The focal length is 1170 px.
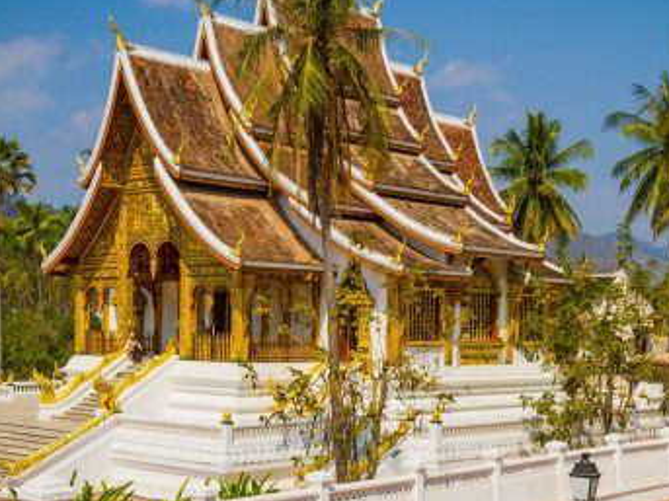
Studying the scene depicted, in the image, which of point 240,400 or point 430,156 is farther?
point 430,156

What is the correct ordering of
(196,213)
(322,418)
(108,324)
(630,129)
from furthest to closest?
(630,129)
(108,324)
(196,213)
(322,418)

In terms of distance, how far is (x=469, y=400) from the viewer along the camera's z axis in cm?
2522

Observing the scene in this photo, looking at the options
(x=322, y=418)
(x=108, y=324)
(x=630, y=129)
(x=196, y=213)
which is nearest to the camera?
(x=322, y=418)

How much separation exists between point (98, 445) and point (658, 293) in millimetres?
11571

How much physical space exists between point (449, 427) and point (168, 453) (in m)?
4.93

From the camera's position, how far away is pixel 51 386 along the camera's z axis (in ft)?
80.2

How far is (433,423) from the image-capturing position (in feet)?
67.8

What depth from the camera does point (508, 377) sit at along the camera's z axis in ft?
86.4

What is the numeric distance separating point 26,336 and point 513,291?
21287mm

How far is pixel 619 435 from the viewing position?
19683 millimetres

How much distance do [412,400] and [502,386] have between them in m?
3.79

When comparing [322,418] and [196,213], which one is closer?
[322,418]

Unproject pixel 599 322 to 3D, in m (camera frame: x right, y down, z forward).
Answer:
(5.06, 1.38, 22.14)

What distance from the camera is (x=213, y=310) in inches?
1052

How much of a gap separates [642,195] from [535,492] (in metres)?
19.2

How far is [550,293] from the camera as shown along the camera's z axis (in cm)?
2476

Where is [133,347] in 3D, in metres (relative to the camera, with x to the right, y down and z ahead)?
(-4.48, 2.18, 26.73)

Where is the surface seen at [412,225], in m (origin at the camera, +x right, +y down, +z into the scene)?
(1.69, -0.55, 25.30)

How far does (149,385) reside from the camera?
23.9 metres

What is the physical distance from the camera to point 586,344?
22042mm

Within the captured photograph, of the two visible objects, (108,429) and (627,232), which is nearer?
(108,429)

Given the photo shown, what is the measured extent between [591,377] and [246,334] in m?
6.96
